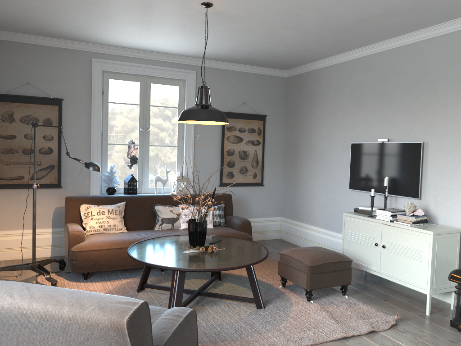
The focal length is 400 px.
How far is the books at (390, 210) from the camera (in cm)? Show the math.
Edge pixels: (376, 210), (404, 210)
Actual size ≈ 29.5 cm
Size in the image = 404 − 376 = 28 px
Depth = focal length × actual size / size in the image = 400 × 29.5 / 28 = 421.4 cm
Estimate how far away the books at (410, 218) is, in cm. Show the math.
Edge pixels: (396, 217), (427, 218)
Actual size ≈ 29.9 cm
Size in the image = √((427 − 396)² + (218 − 217)²) = 31 px
Depth = focal length × actual size / size in the image = 400 × 29.9 / 31 = 385.8 cm
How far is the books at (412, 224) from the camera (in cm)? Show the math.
Edge pixels: (393, 222), (427, 223)
Actual size ≈ 33.6 cm
Size in the image = √((427 − 393)² + (223 − 222)²) = 34 px
Depth = focal length × actual size / size in the image = 400 × 33.6 / 34 = 395.3 cm
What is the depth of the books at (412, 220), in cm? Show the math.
Edge pixels: (397, 219), (427, 219)
Actual size ≈ 29.5 cm
Size in the image = 427 − 397 = 30 px
Depth = focal length × actual size / size in the image = 400 × 29.5 / 30 = 393.3 cm
